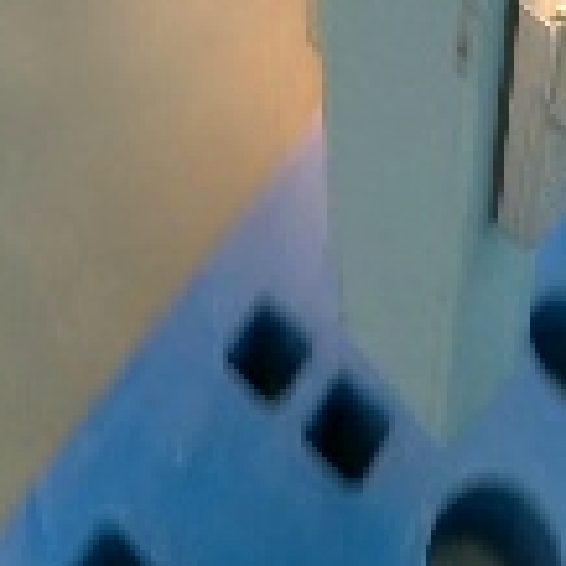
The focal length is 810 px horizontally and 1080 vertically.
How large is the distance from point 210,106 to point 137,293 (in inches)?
2.96

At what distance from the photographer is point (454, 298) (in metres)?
0.147

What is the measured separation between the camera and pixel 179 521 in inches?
9.91

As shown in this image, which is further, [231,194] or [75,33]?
[75,33]

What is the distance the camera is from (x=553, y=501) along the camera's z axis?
0.822 ft

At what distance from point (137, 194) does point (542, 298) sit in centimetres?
17.2

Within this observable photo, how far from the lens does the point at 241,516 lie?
252 mm

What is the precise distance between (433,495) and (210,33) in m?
0.207

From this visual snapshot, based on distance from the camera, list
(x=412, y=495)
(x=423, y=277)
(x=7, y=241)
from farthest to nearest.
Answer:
(x=7, y=241) → (x=412, y=495) → (x=423, y=277)

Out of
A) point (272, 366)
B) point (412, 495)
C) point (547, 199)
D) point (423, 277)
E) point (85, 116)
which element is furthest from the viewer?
point (85, 116)

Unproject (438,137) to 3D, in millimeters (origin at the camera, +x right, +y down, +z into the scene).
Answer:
(25, -18, 129)

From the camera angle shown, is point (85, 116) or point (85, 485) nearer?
point (85, 485)

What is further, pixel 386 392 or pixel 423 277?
pixel 386 392

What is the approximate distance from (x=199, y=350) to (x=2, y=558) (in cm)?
7.2

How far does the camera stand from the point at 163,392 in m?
0.267

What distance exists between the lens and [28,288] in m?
0.338

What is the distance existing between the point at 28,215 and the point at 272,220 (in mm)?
116

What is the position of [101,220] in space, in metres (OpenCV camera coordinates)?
(-0.074, -0.020, 0.349)

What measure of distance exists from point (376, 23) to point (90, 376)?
0.725ft

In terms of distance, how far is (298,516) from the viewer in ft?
0.825

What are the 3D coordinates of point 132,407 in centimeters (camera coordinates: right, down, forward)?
(-4.6, 2.9, 26.5)

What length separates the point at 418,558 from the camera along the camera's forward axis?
0.806ft

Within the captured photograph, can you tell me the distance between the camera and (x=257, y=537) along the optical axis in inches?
9.81
